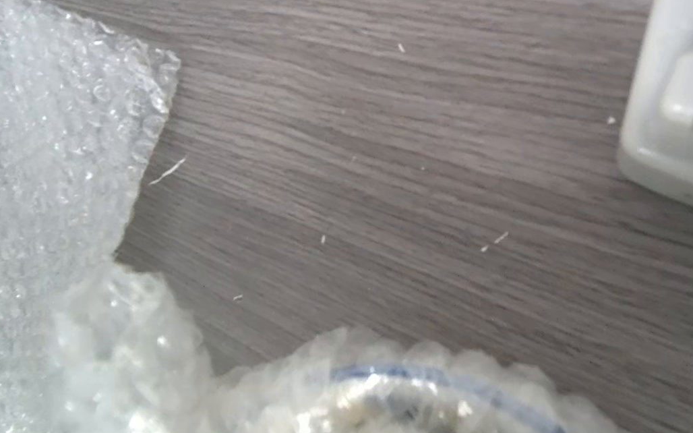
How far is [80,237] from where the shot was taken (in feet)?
0.719

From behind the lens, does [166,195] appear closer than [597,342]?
No

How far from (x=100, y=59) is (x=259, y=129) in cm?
9.0

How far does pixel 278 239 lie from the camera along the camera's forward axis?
0.543 feet

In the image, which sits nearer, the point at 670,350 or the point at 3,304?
the point at 670,350

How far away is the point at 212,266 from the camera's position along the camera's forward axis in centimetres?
18.4

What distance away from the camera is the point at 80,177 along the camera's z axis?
0.220m

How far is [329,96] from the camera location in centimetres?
15.3

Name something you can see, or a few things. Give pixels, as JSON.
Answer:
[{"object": "blue-rimmed bowl", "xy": [518, 411]}]

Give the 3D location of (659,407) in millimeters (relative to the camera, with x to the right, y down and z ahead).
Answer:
(73, 42, 95)

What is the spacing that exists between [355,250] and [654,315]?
0.283 feet

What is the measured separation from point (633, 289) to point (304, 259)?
0.332 feet

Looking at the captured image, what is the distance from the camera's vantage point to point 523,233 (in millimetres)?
114

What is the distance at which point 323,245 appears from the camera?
154 millimetres

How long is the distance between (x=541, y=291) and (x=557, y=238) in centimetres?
1.4

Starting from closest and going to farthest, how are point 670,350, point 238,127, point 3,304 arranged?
point 670,350, point 238,127, point 3,304

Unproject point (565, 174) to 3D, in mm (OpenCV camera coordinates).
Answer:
(56, -10, 108)

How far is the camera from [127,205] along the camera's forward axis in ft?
0.673
